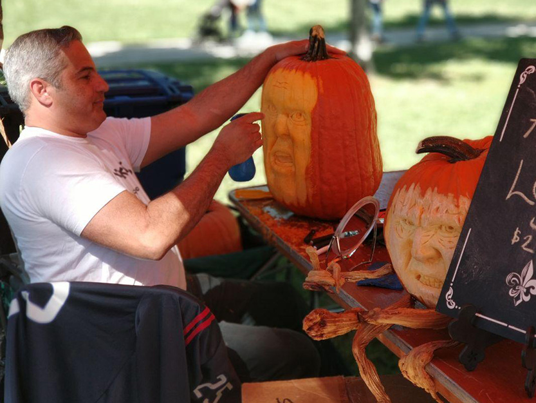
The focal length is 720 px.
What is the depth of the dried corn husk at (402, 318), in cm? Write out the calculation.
Endpoints: (365, 315), (450, 320)
Actual span ≈ 18.2 cm
Span in pixels = √((450 - 365)² + (320 - 315)²) = 85 px
Distance from the camera = focal length × actual span / span in pixels = 720 × 18.2 / 85 = 154.2 cm
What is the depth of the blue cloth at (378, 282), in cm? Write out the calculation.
Endpoints: (356, 282), (403, 288)
Actual span ≈ 11.7 cm
Span in pixels = √((403 - 356)² + (288 - 282)²) = 47 px
Distance from the camera = focal length × actual span / span in pixels = 720 × 11.7 / 47 = 179.2 cm
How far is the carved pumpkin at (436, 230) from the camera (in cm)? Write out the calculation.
Endpoints: (487, 135), (430, 307)
Actual span ≈ 39.9 cm
Span in pixels = √((487 - 430)² + (307 - 135)²) = 181 px
Distance from the camera = focal length × actual span / span in pixels = 720 × 39.9 / 181 = 158.7 cm
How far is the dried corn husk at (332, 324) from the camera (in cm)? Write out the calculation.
Endpoints: (302, 321), (362, 321)
Actual span ≈ 13.0 cm
Span in pixels = 362 - 302 = 60 px
Distance from the camera = focal length × actual span / span in pixels = 720 × 13.0 / 60 = 156.0 cm
